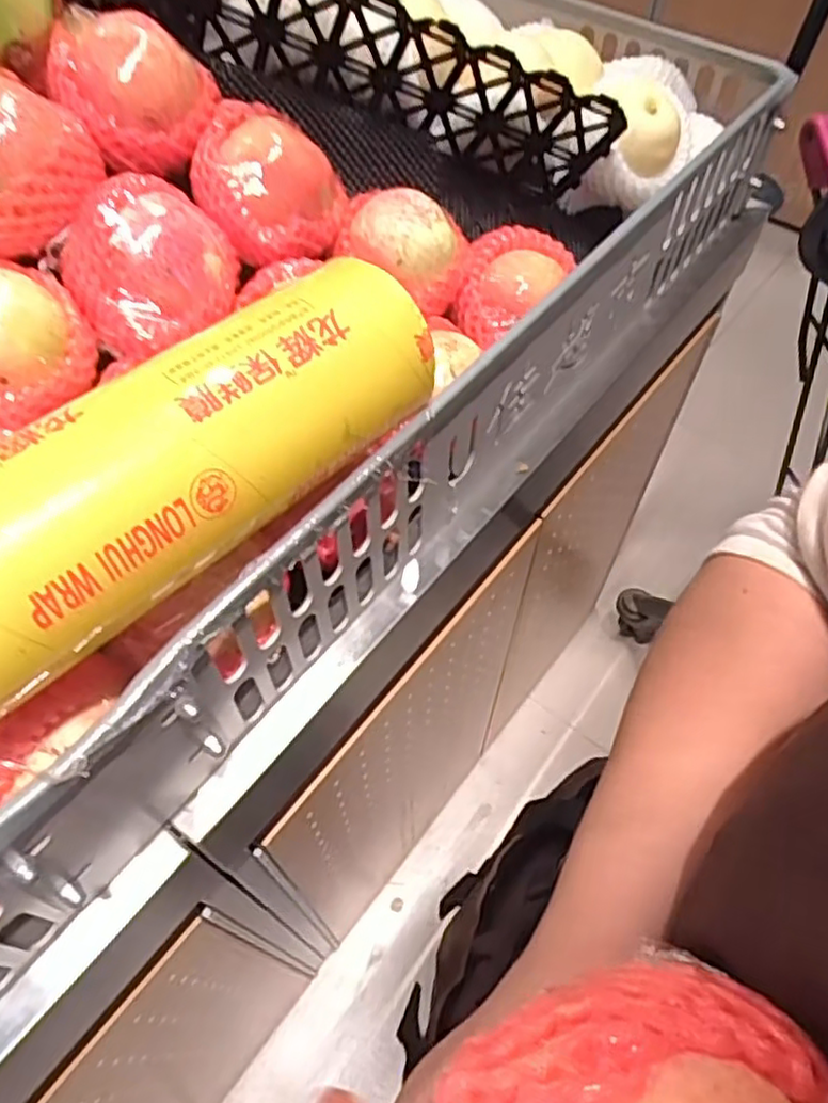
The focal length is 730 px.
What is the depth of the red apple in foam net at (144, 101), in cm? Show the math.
Edges: (56, 19), (192, 155)
True size ≈ 11.9 cm
Size in the image = √((192 − 56)² + (155 − 19)²) = 192 px
Depth = focal length × true size / size in the image = 730 × 11.9 / 192 = 45.2 cm
